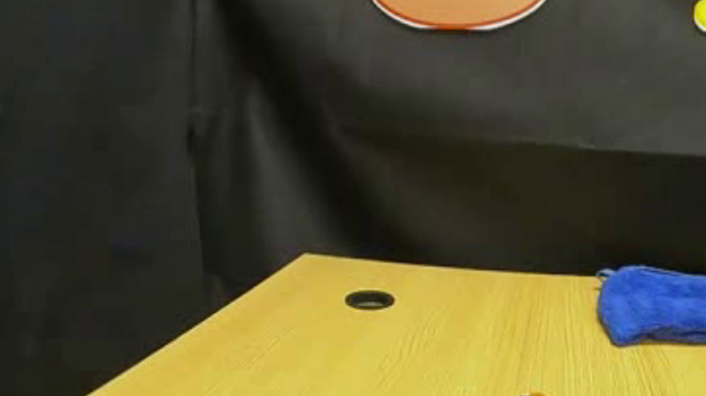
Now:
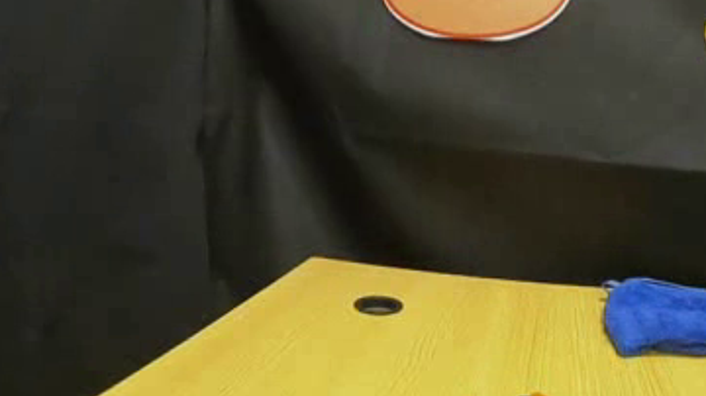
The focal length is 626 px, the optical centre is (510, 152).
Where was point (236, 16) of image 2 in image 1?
[222, 14]
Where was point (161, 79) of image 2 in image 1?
[150, 79]
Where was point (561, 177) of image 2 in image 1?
[552, 165]
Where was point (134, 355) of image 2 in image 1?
[132, 357]
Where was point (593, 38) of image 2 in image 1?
[579, 24]
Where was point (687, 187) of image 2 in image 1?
[680, 172]
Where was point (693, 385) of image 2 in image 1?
[689, 374]
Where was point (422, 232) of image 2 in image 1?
[413, 224]
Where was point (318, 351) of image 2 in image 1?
[308, 348]
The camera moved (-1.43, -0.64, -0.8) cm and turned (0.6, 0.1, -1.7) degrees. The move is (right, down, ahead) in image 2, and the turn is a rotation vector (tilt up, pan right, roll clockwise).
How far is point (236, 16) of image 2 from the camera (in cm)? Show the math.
Same point in image 1: (222, 14)
Lens distortion: too large to triangulate
Depth ≈ 87.8 cm
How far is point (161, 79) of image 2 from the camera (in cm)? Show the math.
Same point in image 1: (150, 79)
Lens distortion: too large to triangulate
Depth ≈ 80.1 cm
